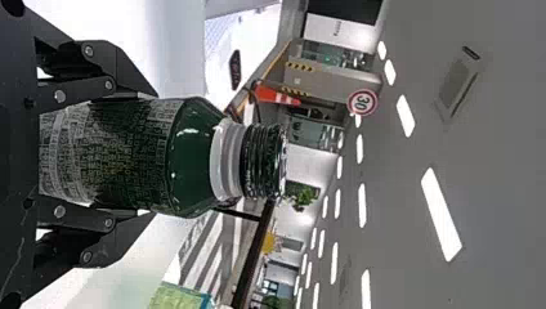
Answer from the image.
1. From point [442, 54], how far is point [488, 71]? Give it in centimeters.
143.8 centimeters
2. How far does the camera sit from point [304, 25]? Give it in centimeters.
994.5 centimeters
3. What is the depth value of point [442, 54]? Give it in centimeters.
419.9 centimeters
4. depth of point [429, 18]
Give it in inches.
204.6 inches
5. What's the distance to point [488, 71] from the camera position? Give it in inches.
115.6 inches
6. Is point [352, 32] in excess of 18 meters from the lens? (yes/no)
No
